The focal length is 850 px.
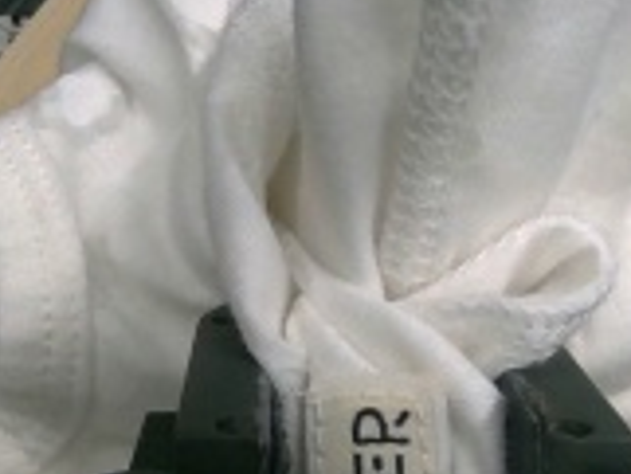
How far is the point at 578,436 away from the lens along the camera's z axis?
8.0 cm

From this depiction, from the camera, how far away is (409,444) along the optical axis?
84mm

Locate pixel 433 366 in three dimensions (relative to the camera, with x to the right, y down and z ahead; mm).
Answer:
(12, 13, 86)

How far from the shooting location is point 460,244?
10.0cm

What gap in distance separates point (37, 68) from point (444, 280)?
0.521 metres

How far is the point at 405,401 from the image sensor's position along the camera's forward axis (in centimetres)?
8.3

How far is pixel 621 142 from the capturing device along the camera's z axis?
11.7 centimetres

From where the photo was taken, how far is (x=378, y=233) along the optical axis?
3.96 inches

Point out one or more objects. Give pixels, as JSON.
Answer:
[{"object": "white garment", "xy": [480, 178]}]

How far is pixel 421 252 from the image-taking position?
9.7 centimetres

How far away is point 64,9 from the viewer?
58.8 cm

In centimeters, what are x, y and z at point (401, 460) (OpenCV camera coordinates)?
(0.9, 2.3, 8.4)
